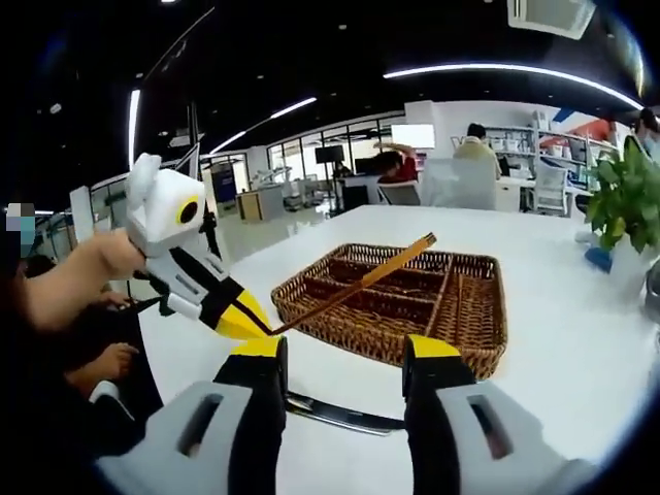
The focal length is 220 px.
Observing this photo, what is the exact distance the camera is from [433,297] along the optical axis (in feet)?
1.113

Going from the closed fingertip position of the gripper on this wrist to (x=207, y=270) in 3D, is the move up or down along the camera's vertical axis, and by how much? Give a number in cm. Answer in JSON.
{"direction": "up", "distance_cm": 2.5}

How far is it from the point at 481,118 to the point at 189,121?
204.24 inches

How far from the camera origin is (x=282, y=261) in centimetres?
60.4

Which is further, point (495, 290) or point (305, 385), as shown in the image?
point (495, 290)

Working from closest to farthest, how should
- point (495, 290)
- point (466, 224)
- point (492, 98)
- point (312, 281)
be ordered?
point (495, 290)
point (312, 281)
point (466, 224)
point (492, 98)

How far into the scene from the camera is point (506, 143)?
333.2cm

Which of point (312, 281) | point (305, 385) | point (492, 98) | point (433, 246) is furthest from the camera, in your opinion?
point (492, 98)

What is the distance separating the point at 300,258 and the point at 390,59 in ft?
11.758

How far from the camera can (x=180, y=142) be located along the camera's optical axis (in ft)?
12.493

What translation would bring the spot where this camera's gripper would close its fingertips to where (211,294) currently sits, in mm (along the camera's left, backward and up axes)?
(133, -46, 6)

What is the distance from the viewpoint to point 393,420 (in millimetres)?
161

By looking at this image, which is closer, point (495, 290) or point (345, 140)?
point (495, 290)

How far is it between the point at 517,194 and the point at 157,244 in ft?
10.038

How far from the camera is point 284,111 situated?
158.21 inches

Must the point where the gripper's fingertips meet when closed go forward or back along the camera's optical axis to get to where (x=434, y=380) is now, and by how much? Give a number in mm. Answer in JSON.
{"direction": "back", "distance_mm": 64}

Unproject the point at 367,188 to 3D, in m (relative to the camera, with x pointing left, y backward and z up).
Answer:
(-0.475, -4.035, 1.001)

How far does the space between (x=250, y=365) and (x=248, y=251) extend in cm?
330.3

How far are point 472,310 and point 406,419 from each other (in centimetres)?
29.6

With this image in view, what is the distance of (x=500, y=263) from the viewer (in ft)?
1.399

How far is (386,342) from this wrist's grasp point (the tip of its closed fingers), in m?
0.130

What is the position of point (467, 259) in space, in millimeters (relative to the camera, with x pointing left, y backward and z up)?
(-250, -385, -36)

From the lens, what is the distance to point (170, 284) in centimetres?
14.5

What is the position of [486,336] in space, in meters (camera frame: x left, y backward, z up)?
(-0.200, -0.235, -0.133)

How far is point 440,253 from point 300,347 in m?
0.316

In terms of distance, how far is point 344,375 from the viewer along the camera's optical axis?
0.233 metres
